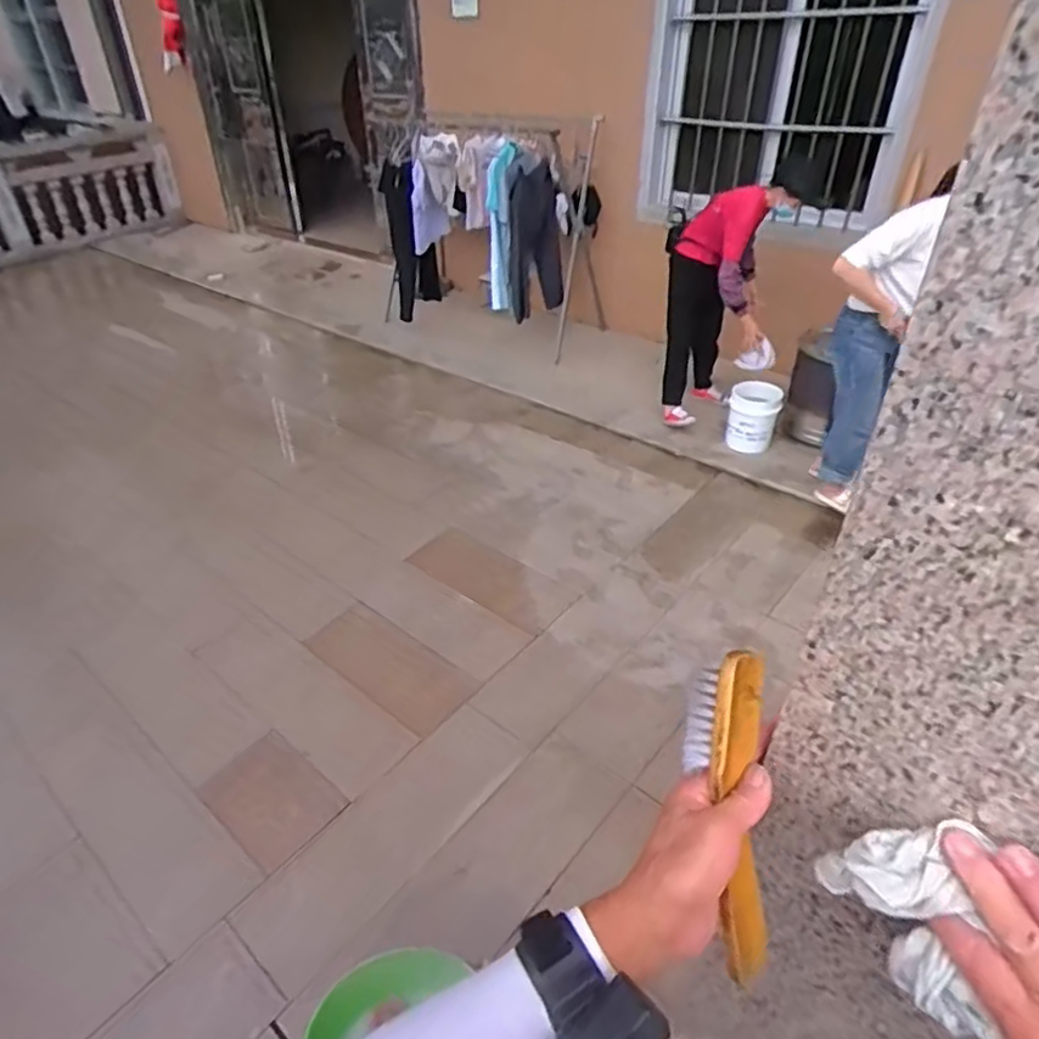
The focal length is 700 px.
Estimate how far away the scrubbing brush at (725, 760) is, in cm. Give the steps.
Opposite edges: (729, 651), (733, 981)
Real size across the view: about 20.6 cm
Apparent size = sqrt((733 - 729)^2 + (981 - 651)^2) = 330 px
Distance = focal length * real size / apparent size = 700 * 20.6 / 330 = 43.7 cm
